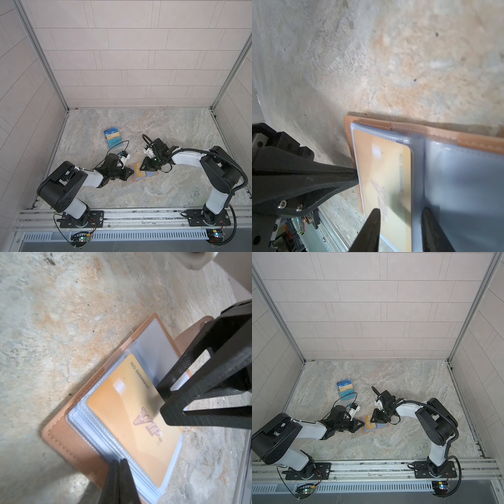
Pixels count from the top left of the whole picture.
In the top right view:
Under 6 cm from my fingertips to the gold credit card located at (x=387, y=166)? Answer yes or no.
Yes

